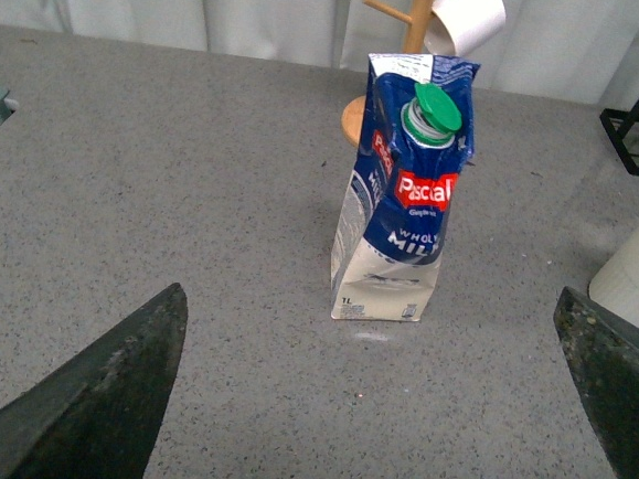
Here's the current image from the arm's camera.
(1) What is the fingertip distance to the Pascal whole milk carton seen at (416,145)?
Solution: 15.2 centimetres from the fingertips.
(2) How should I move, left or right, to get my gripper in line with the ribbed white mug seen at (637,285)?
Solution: Right, that's it.
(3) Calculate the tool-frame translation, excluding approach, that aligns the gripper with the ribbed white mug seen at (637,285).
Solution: The gripper should go 23.5 centimetres to the right and 14.9 centimetres down.
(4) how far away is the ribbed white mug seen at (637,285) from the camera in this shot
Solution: Around 34.5 centimetres.
